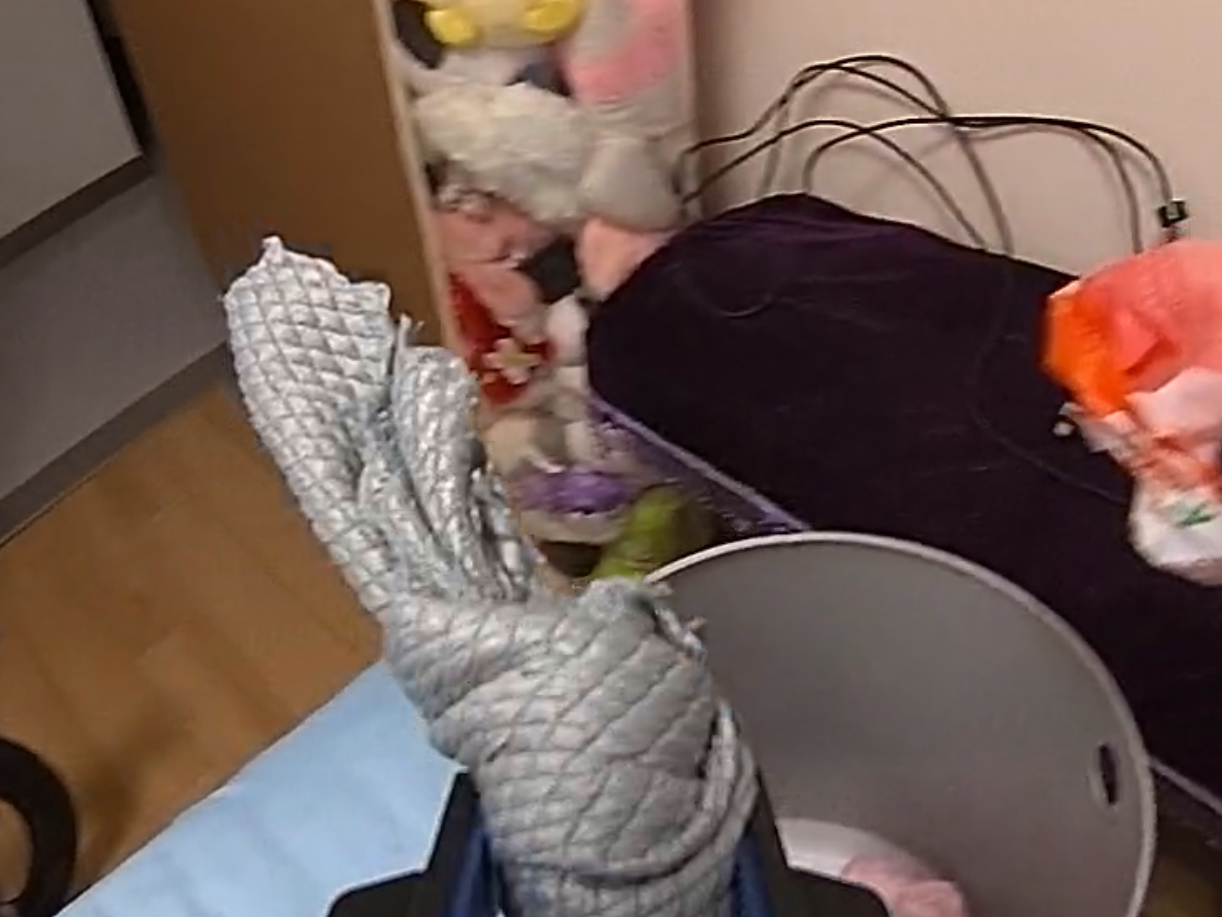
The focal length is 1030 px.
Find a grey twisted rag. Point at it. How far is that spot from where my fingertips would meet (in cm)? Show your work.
Where the fingertips would meet: at (605, 817), depth ≈ 13.1 cm
Grey twisted rag: at (586, 720), depth ≈ 10.6 cm
Forward = object depth - fingertip depth = 10.6 - 13.1 = -2.5 cm
Right of the fingertips ≈ -0.2 cm
Down from the fingertips ≈ -1.7 cm
Distance = √(forward² + right² + down²) = √((-2.5)² + (-0.2)² + (-1.7)²) = 3.0 cm
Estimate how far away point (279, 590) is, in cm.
148.8
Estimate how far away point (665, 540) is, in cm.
109.5
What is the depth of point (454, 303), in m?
0.909
